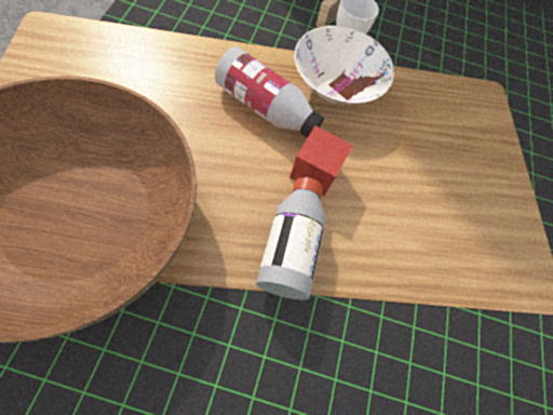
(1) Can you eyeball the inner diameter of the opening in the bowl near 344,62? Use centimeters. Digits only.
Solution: 12
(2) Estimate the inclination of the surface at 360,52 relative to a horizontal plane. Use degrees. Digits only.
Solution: 50
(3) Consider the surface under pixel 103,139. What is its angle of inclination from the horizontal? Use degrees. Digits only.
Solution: 28
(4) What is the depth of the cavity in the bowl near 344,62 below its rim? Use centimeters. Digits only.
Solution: 4
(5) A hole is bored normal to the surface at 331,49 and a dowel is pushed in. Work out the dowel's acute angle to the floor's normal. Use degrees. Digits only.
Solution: 49
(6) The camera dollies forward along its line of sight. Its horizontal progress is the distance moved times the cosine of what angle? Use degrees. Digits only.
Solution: 65
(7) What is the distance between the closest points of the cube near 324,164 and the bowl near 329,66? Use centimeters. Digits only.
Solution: 5
